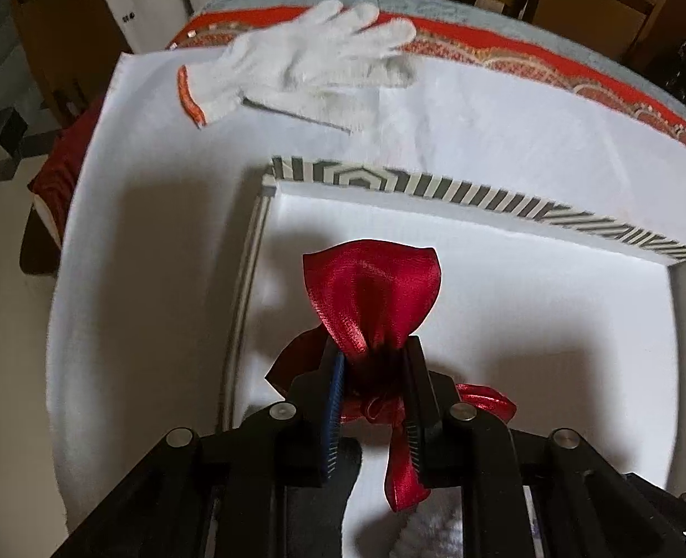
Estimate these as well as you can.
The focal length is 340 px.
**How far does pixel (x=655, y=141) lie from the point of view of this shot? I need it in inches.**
around 9.5 in

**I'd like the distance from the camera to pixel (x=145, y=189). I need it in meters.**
around 0.185 m

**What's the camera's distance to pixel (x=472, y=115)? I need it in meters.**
around 0.217 m

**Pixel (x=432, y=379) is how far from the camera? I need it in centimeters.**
around 9.3 cm

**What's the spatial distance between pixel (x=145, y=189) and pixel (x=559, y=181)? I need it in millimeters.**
around 287 mm

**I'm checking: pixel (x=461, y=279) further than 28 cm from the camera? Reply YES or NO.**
NO

